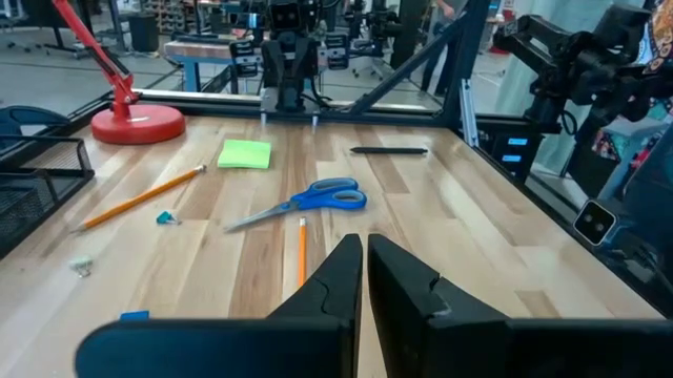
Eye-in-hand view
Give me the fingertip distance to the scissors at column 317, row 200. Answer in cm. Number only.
33.1
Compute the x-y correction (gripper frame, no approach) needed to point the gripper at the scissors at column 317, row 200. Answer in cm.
4.0 left / 10.4 down
